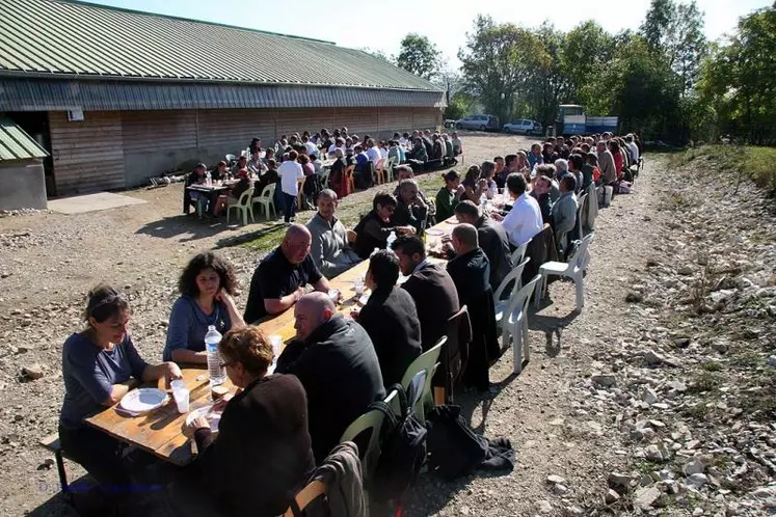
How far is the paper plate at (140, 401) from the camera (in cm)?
348.2
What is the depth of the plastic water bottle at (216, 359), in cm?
367.2
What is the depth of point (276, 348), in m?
4.285
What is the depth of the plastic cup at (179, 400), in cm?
338.1
